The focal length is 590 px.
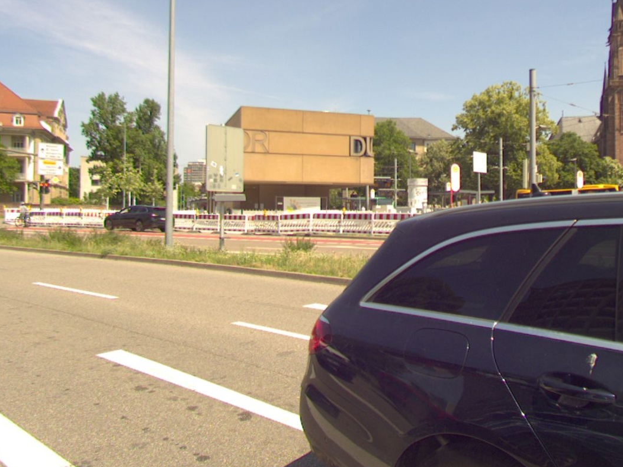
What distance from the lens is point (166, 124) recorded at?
650 inches

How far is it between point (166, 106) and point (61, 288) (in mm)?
7011

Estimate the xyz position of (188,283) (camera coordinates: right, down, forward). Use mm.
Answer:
(-2241, 864, 11184)

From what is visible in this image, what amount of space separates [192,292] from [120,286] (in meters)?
1.75

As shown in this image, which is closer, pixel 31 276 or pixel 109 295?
pixel 109 295

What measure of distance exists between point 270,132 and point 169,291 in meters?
29.1

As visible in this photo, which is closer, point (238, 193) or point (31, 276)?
point (31, 276)

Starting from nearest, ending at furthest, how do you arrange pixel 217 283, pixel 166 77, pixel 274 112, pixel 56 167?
pixel 217 283, pixel 166 77, pixel 274 112, pixel 56 167

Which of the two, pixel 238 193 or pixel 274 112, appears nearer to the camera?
pixel 238 193

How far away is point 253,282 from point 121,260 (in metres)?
6.11

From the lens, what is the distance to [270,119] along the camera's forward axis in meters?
38.4

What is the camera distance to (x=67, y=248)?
20.6 meters

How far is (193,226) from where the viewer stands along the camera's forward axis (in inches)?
1395

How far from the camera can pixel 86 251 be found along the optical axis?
1743cm

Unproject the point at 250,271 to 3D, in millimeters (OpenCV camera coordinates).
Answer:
(-1207, 715, 11987)

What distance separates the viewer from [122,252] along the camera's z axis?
52.5ft

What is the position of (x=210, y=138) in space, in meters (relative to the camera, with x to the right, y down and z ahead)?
(-2.48, -2.29, 14.81)

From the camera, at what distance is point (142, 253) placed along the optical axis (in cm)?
1599

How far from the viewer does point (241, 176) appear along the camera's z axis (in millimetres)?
15581

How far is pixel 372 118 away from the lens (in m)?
40.2

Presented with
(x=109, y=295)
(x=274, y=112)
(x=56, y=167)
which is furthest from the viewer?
(x=56, y=167)

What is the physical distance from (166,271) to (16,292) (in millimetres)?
3164

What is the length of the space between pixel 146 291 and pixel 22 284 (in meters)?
2.91
